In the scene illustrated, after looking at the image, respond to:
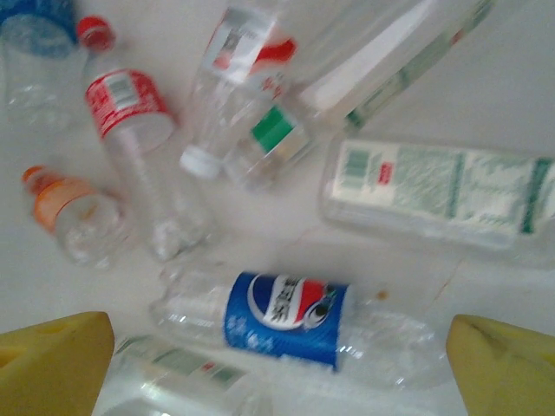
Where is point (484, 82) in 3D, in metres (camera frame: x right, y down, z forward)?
(0.142, -0.086, 0.231)

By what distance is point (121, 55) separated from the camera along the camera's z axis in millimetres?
350

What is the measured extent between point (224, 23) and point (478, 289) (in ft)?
0.826

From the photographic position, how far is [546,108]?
21.7 centimetres

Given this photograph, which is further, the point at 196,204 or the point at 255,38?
the point at 196,204

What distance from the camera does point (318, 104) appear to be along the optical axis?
21.9 centimetres

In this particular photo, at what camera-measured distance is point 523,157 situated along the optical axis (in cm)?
17.6

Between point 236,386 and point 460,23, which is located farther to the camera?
point 236,386

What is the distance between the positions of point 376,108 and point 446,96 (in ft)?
0.185

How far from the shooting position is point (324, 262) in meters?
0.264

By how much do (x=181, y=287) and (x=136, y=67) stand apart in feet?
0.769

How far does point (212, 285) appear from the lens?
241mm

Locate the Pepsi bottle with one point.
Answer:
(286, 321)

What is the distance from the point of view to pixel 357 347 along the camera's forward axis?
19.8 centimetres

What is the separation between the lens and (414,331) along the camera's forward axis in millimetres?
197

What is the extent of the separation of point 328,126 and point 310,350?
0.462 ft

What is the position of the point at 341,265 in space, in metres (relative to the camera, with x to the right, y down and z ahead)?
(0.050, 0.044, 0.259)
